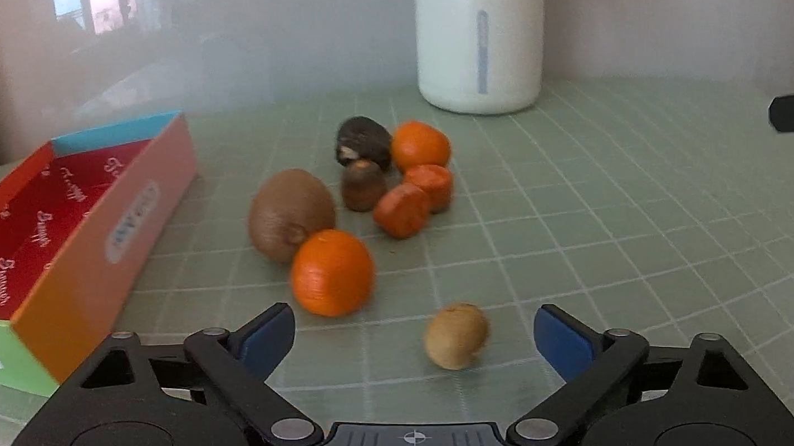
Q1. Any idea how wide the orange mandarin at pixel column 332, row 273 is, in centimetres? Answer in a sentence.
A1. In reality, the orange mandarin at pixel column 332, row 273 is 4.0 cm wide.

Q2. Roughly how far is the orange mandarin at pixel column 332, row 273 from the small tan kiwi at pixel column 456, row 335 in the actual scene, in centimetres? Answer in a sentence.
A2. Going straight from the orange mandarin at pixel column 332, row 273 to the small tan kiwi at pixel column 456, row 335 covers 6.2 cm.

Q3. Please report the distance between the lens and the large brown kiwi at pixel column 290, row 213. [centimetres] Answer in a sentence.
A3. The large brown kiwi at pixel column 290, row 213 is at a depth of 20.9 cm.

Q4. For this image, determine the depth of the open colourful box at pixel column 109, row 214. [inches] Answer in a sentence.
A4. The camera is separated from the open colourful box at pixel column 109, row 214 by 7.7 in.

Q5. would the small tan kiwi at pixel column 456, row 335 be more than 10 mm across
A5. Yes.

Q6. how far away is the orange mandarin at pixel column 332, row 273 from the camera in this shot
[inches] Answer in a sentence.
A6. The estimated depth of the orange mandarin at pixel column 332, row 273 from the camera is 7.2 in.

